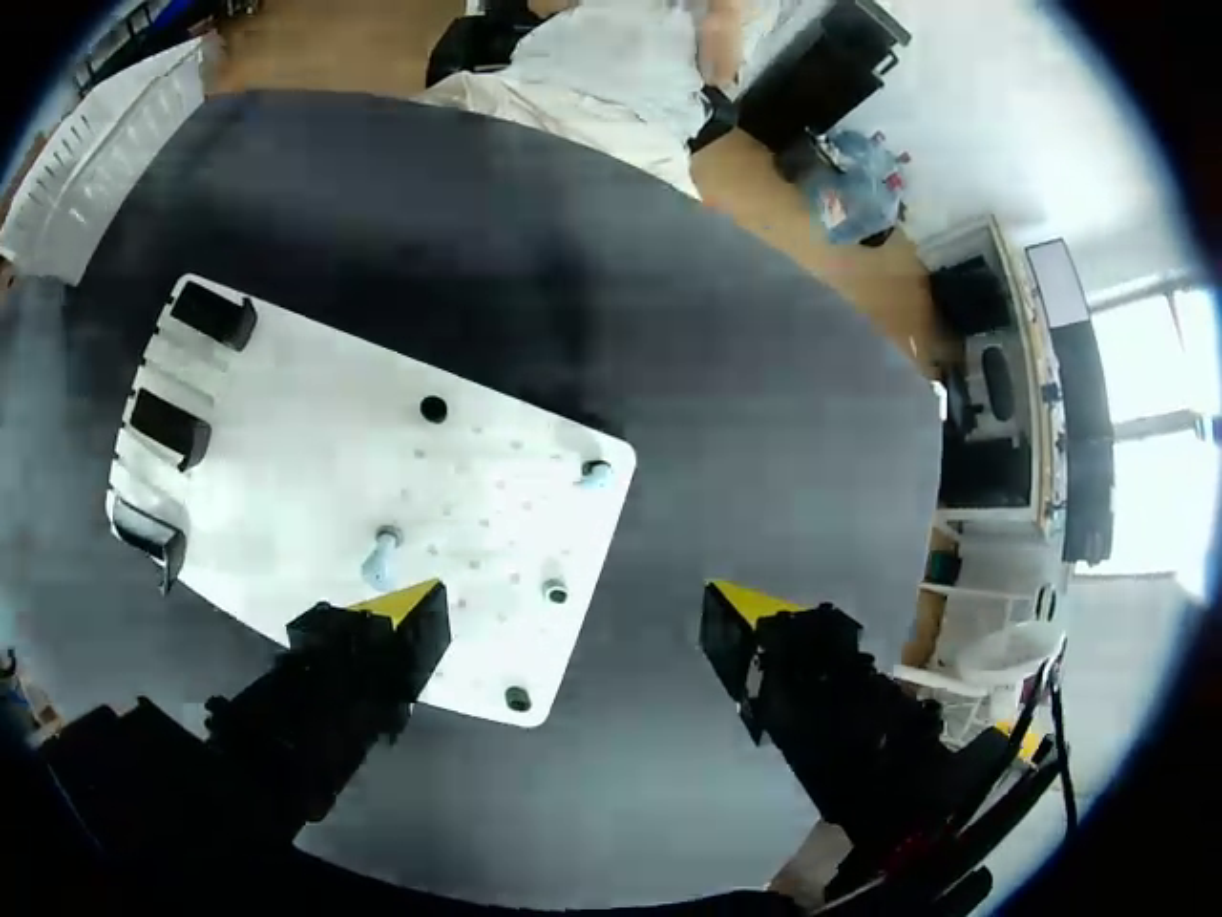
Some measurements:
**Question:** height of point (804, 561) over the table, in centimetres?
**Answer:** 0 centimeters

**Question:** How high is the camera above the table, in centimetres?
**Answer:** 19 centimeters

